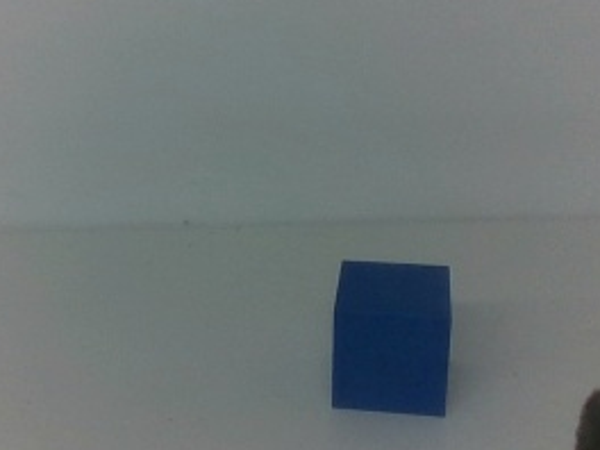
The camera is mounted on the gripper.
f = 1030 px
the blue cube span across - 0.049 metres
